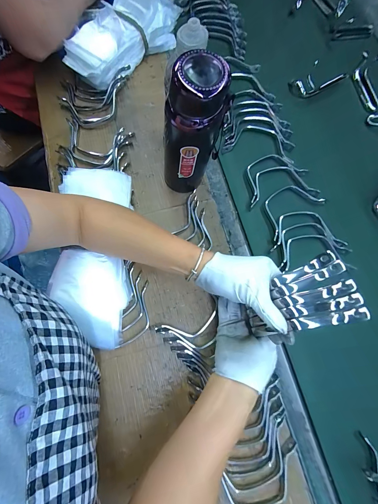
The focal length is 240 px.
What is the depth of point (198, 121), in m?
0.341
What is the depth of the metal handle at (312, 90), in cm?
55.1
